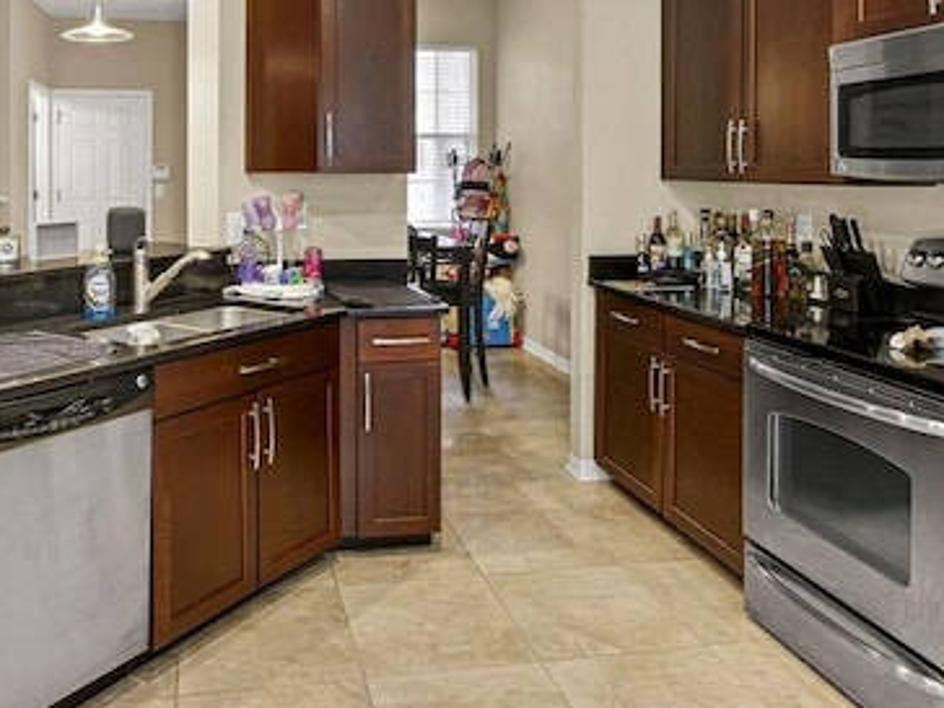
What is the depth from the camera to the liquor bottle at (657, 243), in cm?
432.4
